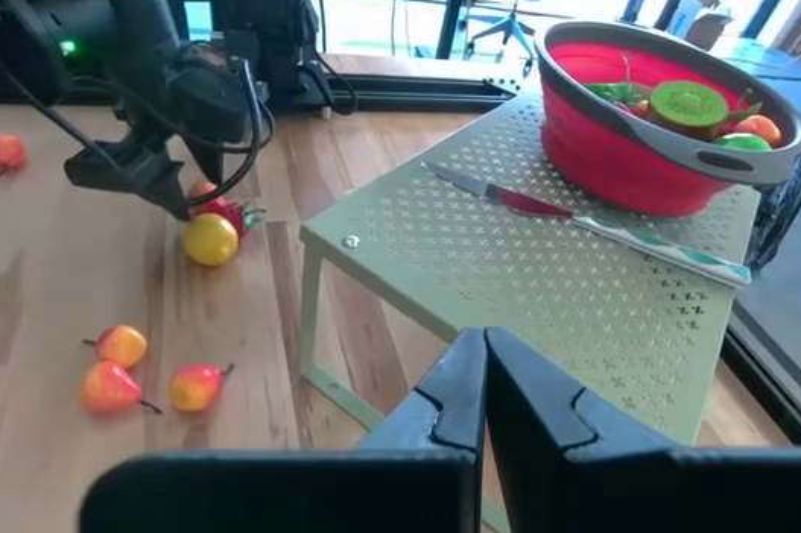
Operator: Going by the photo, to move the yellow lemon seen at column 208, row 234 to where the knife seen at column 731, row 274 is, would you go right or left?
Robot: right
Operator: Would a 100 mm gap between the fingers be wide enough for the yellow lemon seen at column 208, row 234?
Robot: Yes.
